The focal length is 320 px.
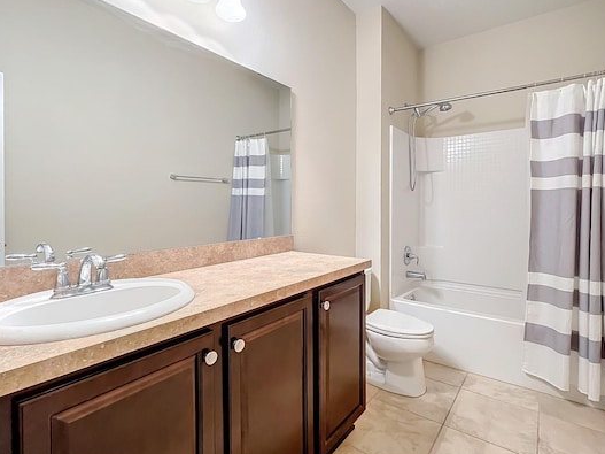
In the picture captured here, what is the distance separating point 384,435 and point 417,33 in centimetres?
297

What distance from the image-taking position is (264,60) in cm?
174

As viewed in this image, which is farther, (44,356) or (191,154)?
(191,154)

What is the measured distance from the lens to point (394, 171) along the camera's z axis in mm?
2516

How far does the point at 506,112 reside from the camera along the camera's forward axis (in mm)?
2545

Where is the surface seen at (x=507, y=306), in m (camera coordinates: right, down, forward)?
(1.67, 0.64, 2.55)

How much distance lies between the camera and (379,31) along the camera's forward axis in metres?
2.32

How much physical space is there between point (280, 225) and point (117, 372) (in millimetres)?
1215

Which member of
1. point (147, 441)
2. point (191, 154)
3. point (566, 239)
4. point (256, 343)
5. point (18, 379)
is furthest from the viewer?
point (566, 239)

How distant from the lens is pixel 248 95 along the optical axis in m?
1.69

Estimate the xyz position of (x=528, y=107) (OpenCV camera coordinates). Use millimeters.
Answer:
(1475, -778, 1968)

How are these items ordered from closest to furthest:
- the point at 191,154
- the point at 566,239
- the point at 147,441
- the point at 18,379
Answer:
the point at 18,379 → the point at 147,441 → the point at 191,154 → the point at 566,239

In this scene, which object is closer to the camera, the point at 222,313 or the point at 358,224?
the point at 222,313

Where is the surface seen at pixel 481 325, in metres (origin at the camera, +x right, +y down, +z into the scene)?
(1.21, 0.66, 2.13)

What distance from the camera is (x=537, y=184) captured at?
1914 millimetres

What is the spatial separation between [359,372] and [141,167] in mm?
1336

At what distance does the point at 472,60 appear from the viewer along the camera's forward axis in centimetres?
269

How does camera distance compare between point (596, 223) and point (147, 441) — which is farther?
point (596, 223)

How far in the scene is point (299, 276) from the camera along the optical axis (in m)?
1.27

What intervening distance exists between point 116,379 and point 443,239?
2.73 m

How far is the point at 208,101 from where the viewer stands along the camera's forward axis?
152 centimetres

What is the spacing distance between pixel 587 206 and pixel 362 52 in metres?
1.82

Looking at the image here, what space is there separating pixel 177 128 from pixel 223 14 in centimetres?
57
